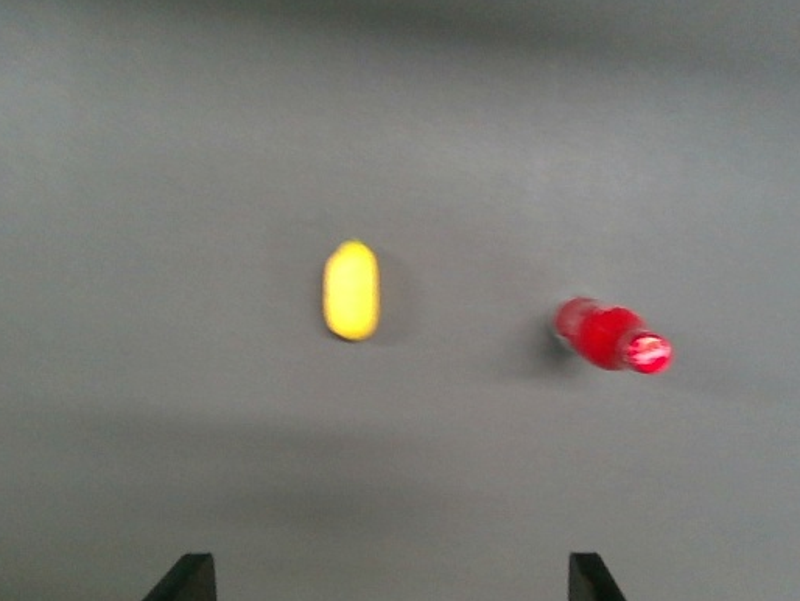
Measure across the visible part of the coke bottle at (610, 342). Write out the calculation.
Real size ≈ 5.1 cm
Edges: (604, 369), (620, 306)
Apparent size = √((620 - 604)² + (369 - 306)²) = 65 px
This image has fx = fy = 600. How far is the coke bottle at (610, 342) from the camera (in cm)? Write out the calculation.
Distance = focal length × real size / apparent size = 600 × 5.1 / 65 = 47.1 cm
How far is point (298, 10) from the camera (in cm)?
51.9
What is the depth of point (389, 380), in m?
0.58
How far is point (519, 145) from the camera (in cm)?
54.3
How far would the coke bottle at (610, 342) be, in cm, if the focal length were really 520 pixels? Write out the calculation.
Distance = focal length × real size / apparent size = 520 × 5.1 / 65 = 40.8 cm
